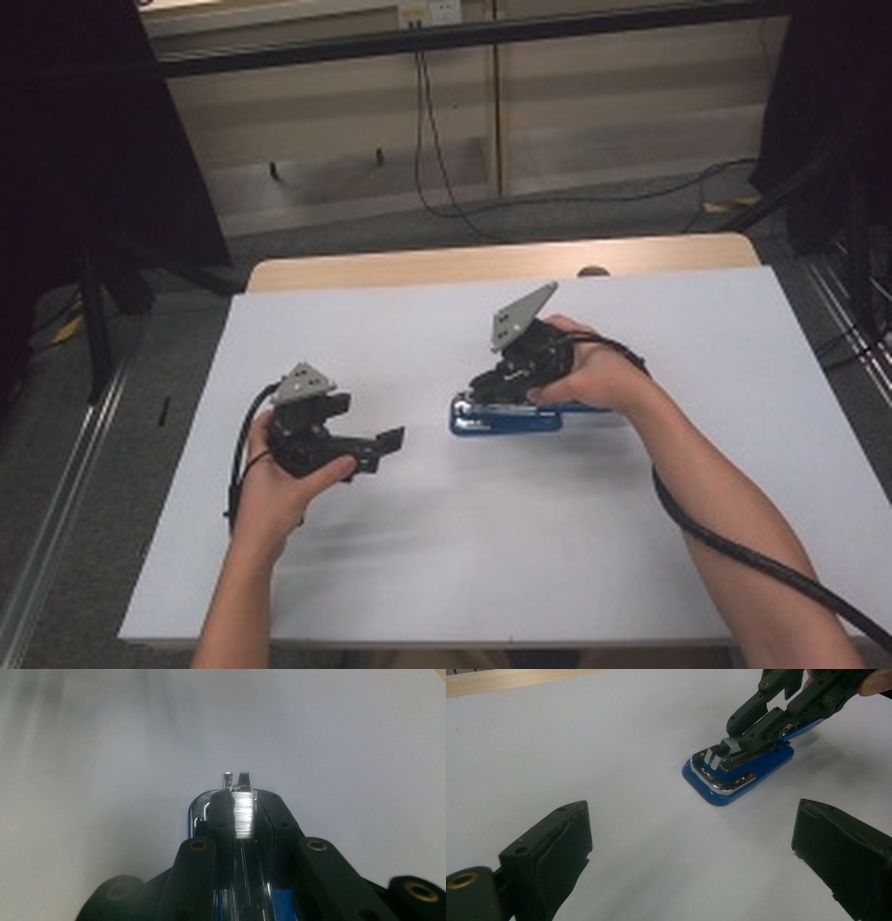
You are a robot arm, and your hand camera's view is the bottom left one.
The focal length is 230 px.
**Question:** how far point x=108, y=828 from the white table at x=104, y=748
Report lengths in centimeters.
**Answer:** It's about 7.1 cm.

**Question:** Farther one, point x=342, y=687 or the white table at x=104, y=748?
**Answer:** My answer is point x=342, y=687.

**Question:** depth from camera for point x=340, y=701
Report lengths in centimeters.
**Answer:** 21.4 cm from the camera.

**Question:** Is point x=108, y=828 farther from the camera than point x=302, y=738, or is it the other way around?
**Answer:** point x=302, y=738

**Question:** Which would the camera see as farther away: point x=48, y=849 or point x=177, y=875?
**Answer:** Looks like point x=48, y=849.

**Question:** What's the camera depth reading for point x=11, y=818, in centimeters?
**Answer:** Close to 15.1 cm.

